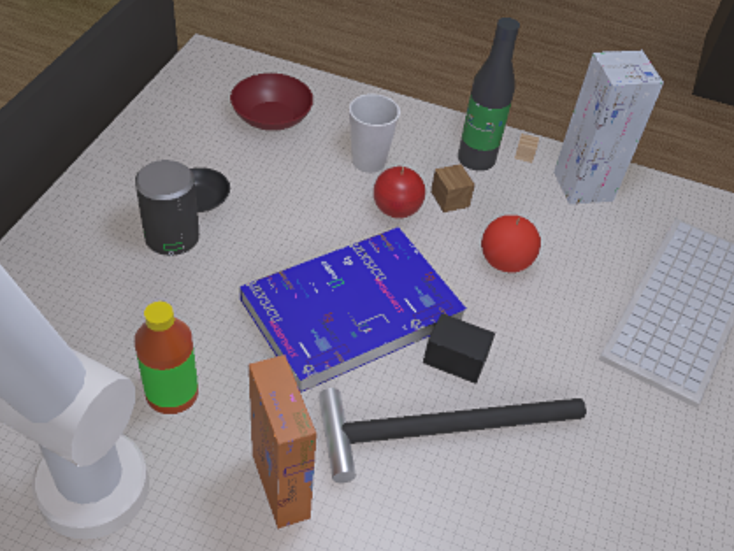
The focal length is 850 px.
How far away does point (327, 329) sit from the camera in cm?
104.4

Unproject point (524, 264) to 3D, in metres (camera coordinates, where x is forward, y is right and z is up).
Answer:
(1.131, 0.207, 0.015)

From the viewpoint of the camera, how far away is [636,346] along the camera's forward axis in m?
1.08

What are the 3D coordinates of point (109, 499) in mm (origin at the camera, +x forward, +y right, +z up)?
(861, -265, -230)

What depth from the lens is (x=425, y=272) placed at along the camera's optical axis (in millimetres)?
1120

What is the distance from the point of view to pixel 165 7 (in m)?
1.45

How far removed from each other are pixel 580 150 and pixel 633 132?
0.07 meters

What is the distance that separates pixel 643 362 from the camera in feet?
3.49

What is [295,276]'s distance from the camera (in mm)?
1097

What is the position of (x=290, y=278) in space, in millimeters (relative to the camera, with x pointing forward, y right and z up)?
(1094, -98, -4)

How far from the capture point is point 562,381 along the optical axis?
105.4cm

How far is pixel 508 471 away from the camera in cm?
96.3

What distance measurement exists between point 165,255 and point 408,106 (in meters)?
0.49

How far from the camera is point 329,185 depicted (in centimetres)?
125.7
